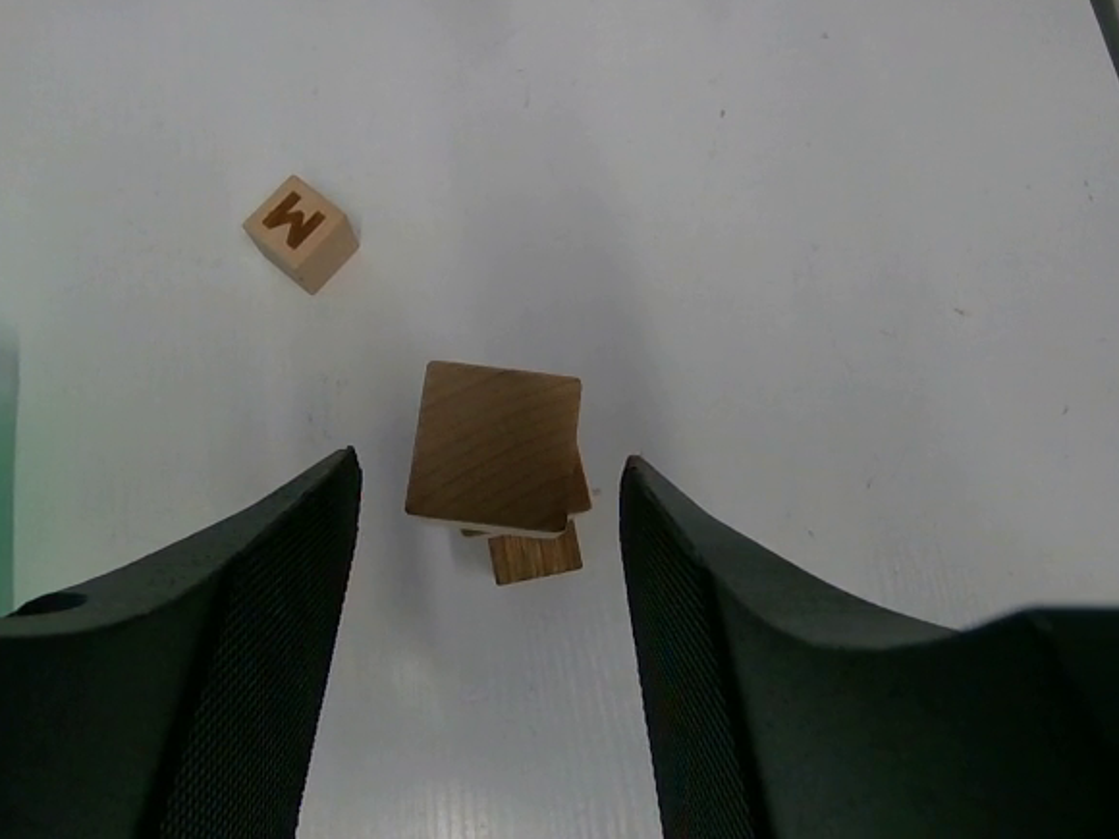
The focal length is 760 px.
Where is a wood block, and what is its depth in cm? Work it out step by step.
Pixel: (307, 236)
Opposite edges: (268, 198), (339, 269)
Apparent span = √((339 − 268)² + (269 − 198)²) = 100 px
Actual span ≈ 3.9 cm
Distance = focal length × actual span ÷ apparent span = 760 × 3.9 ÷ 100 = 29.6 cm
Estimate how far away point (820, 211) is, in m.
0.334
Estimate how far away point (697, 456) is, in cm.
30.7
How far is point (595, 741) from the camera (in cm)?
28.0
